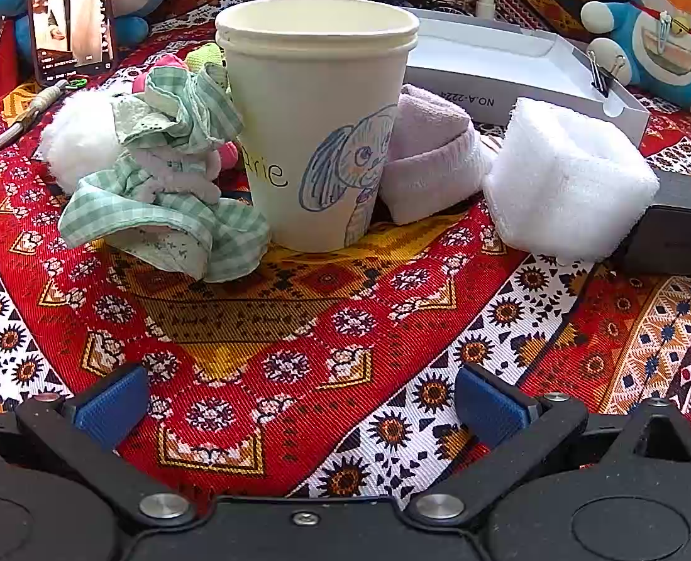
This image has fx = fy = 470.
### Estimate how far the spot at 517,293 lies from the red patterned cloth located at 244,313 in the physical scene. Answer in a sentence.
Going straight from the red patterned cloth located at 244,313 to the spot at 517,293 covers 11.3 cm.

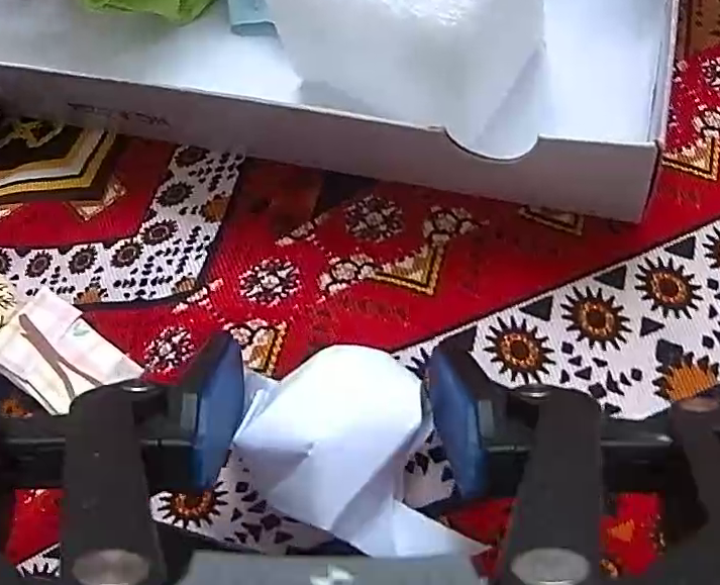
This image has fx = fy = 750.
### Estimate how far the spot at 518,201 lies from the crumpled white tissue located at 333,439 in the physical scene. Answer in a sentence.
Going straight from the crumpled white tissue located at 333,439 to the spot at 518,201 covers 8.5 cm.

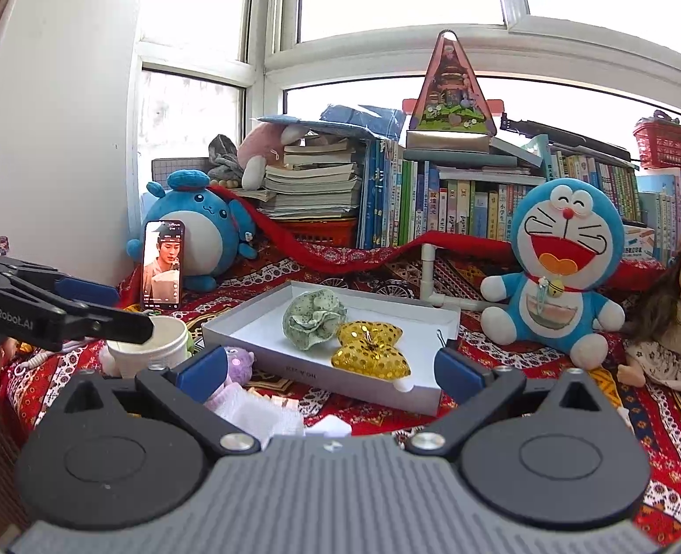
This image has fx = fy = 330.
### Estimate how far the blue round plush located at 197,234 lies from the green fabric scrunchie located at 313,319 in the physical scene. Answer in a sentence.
Going straight from the green fabric scrunchie located at 313,319 to the blue round plush located at 197,234 covers 30.9 cm.

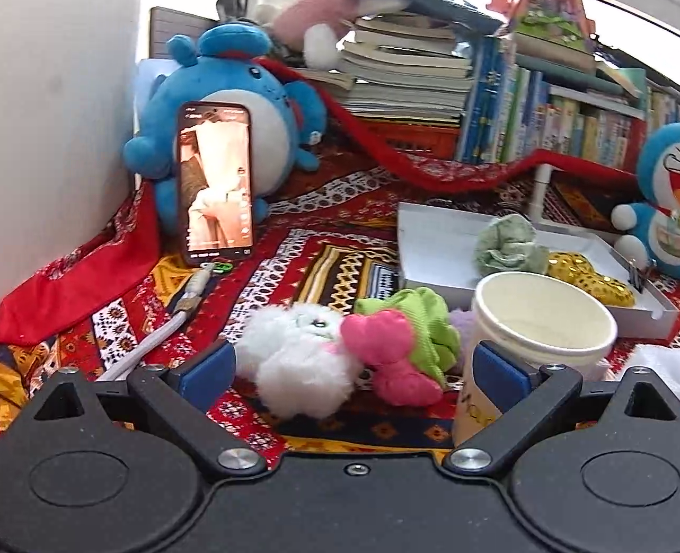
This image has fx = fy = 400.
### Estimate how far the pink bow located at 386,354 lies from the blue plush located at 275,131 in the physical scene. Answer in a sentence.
Going straight from the blue plush located at 275,131 to the pink bow located at 386,354 covers 33.0 cm.

